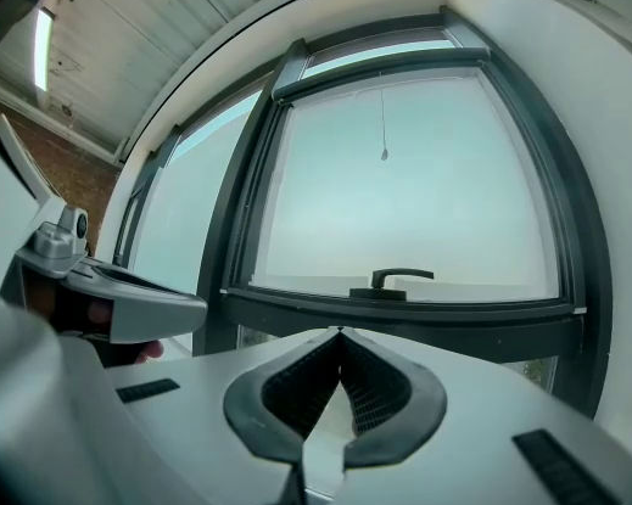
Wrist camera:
The camera sees pixel (290, 230) at a depth of 0.537 m.
The camera's distance to pixel (369, 90) comes out to 0.528 m.
Between pixel (503, 241) and pixel (222, 248), the one that lies farther from the camera is pixel (222, 248).
Between pixel (241, 254) and pixel (442, 213), the object deeper in the scene is pixel (241, 254).
Pixel (425, 87) has a depth from the camera of 0.424 m.
The actual distance between pixel (503, 241) and pixel (222, 248) is close to 0.711 m.
